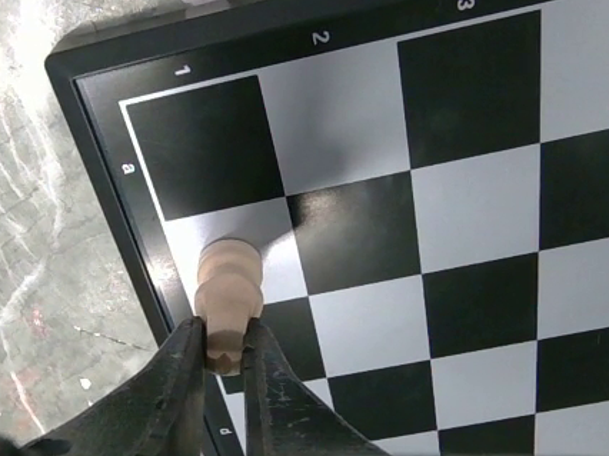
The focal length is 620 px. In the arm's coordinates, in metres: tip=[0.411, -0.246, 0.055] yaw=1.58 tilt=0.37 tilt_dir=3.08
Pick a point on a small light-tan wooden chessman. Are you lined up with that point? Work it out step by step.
Small light-tan wooden chessman: pixel (228, 302)
Where the gripper would land: (230, 283)
Gap right in the picture ≈ 0.000 m
Gap up in the picture ≈ 0.010 m, after correcting for the viewing angle (in raw pixels, the point is below the landing spot)
Picture right, in the arm's axes = (cos(yaw), sin(yaw)) = (cos(1.58), sin(1.58)) = (-0.009, 1.000)
Picture up, in the arm's axes = (-sin(yaw), cos(yaw)) = (-1.000, -0.009)
Move = gap right * picture right + gap up * picture up = 0.000 * (-0.009, 1.000) + 0.010 * (-1.000, -0.009) = (-0.010, 0.000) m
New position = tip + move = (0.411, -0.246) + (-0.010, 0.000) = (0.401, -0.246) m
Length of the move = sqrt((-0.010)^2 + 0.000^2) = 0.010 m
Lined up (within 0.02 m)? 0.010 < 0.02, so yes
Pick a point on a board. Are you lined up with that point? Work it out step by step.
Board: pixel (526, 159)
Where the gripper would land: (230, 283)
Gap right in the picture ≈ 0.073 m
Gap up in the picture ≈ 0.037 m
Picture right, in the arm's axes = (cos(yaw), sin(yaw)) = (cos(1.58), sin(1.58)) = (-0.009, 1.000)
Picture up, in the arm's axes = (-sin(yaw), cos(yaw)) = (-1.000, -0.009)
Move = gap right * picture right + gap up * picture up = 0.073 * (-0.009, 1.000) + 0.037 * (-1.000, -0.009) = (-0.038, 0.073) m
New position = tip + move = (0.411, -0.246) + (-0.038, 0.073) = (0.373, -0.173) m
Length of the move = sqrt((-0.038)^2 + 0.073^2) = 0.082 m
Lined up (within 0.02 m)? 0.082 >= 0.02, so no
